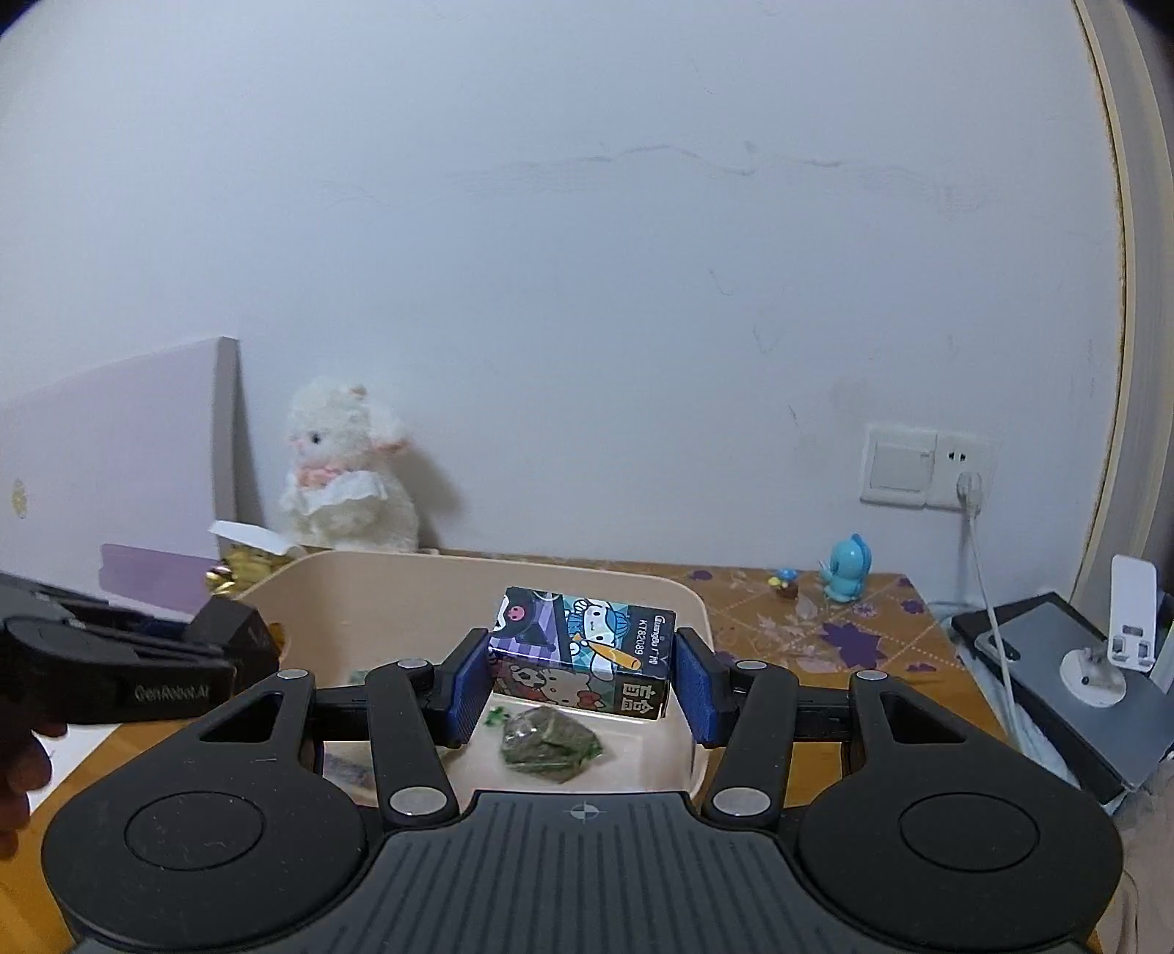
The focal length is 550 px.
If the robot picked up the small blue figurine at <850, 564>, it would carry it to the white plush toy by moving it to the left in the frame.
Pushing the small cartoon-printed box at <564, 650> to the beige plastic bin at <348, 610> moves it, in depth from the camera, farther
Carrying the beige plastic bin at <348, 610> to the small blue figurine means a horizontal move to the right in the frame.
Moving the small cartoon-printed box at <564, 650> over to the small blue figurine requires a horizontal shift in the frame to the right.
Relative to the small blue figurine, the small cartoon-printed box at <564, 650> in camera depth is closer.
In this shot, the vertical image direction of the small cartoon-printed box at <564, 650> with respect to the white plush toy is down.
